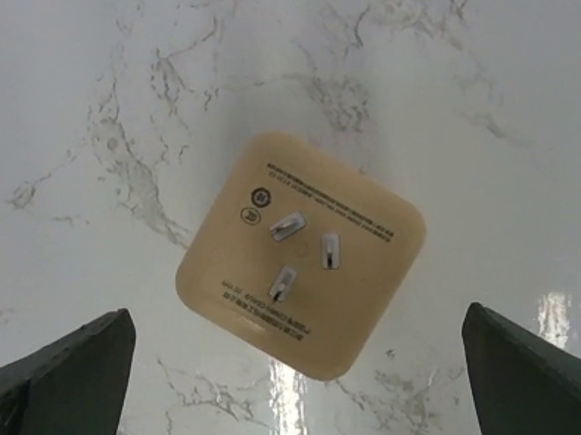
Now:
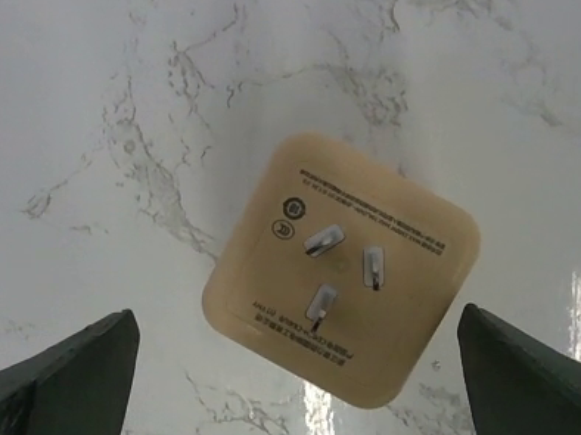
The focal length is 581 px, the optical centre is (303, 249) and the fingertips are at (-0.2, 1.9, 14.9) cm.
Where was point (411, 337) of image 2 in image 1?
[363, 314]
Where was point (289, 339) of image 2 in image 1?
[253, 315]
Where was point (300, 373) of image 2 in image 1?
[261, 347]
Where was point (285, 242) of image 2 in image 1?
[252, 227]
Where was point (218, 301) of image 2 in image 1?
[190, 281]
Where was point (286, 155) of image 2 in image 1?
[255, 150]
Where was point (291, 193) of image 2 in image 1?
[258, 184]
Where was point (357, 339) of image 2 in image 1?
[314, 316]
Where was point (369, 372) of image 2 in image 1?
[325, 346]
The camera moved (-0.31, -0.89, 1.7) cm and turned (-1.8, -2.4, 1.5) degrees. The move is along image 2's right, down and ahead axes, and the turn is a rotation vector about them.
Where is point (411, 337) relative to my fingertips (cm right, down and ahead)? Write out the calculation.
Same point in image 1: (363, 314)
Lens distortion: small
Corrected for the turn = (363, 314) rotated by (1.8, 2.4, -1.5) degrees = (389, 294)
Shift in y = 294 - 337 = -43 px
Pixels from centre = 294 - 249 = 45 px
Depth = (focal length * move down - pixels from centre * move ahead) / shift = (581 * (-0.89) - 45 * 1.7) / (-43) = (-517.09 - 76.5) / (-43) = -593.59 / (-43) = 13.8 cm
Right of the camera = (x - centre x) * depth / focal length = (411 - 303) * 13.8 / 581 = 2.6 cm
Down from the camera = (y - centre y) * depth / focal length = (337 - 249) * 13.8 / 581 = 2.1 cm
Offset = (right, down, depth) - fingertips = (2.6, 2.1, 13.8) - (-0.2, 1.9, 14.9) = (2.8, 0.2, -1.1) cm
Is that point where the fingertips would close? maybe
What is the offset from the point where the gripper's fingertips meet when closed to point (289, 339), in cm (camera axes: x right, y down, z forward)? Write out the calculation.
Same point in image 1: (253, 315)
Lens distortion: small
Corrected for the turn = (253, 315) rotated by (1.8, 2.4, -1.5) degrees = (279, 297)
Shift in y = 297 - 339 = -42 px
Pixels from centre = 297 - 249 = 48 px
Depth = (focal length * move down - pixels from centre * move ahead) / shift = (581 * (-0.89) - 48 * 1.7) / (-42) = (-517.09 - 81.6) / (-42) = -598.69 / (-42) = 14.3 cm
Right of the camera = (x - centre x) * depth / focal length = (289 - 303) * 14.3 / 581 = -0.3 cm
Down from the camera = (y - centre y) * depth / focal length = (339 - 249) * 14.3 / 581 = 2.2 cm
Offset = (right, down, depth) - fingertips = (-0.3, 2.2, 14.3) - (-0.2, 1.9, 14.9) = (-0.1, 0.3, -0.6) cm
Is that point where the fingertips would close? yes
